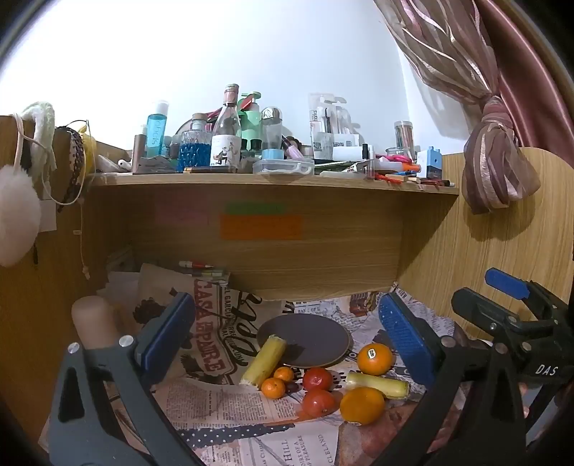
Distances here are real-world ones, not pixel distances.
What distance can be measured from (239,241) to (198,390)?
0.357 m

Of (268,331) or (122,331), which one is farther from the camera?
(268,331)

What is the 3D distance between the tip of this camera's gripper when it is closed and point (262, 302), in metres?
0.393

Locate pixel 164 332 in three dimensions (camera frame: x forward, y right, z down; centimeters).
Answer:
(7.0, -4.8, 3.9)

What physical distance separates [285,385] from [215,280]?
265mm

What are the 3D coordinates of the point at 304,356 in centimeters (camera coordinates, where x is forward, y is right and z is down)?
(37.8, 3.5, 24.2)

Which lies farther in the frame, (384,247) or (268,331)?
(384,247)

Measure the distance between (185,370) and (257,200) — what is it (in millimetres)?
407

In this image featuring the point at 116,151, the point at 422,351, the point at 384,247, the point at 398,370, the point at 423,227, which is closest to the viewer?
the point at 422,351

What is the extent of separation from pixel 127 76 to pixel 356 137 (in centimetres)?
69.2

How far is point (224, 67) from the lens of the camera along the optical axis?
18.18 inches

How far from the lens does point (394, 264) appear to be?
620 millimetres

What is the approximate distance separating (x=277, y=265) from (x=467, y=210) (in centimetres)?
48.1

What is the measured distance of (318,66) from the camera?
503 mm

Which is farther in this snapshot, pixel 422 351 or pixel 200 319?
pixel 200 319

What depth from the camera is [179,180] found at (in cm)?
29.2

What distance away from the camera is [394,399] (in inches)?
9.50

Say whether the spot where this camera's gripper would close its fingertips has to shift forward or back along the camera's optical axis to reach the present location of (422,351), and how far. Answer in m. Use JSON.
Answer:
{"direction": "back", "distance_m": 0.068}

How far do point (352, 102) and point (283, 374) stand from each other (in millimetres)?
678

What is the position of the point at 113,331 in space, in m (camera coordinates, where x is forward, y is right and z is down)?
(0.270, -0.308, 0.178)

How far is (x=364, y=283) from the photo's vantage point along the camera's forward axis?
61.5 centimetres

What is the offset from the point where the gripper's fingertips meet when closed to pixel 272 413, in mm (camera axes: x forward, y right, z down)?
(108, -21, 228)

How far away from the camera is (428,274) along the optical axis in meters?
0.483

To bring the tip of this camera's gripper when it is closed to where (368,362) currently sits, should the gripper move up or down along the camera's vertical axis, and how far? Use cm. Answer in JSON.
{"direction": "down", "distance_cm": 18.9}

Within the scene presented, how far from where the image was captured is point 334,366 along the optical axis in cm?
35.0

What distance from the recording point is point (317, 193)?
0.547 metres

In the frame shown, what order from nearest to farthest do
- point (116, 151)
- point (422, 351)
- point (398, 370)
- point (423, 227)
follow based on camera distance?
point (422, 351) → point (398, 370) → point (116, 151) → point (423, 227)
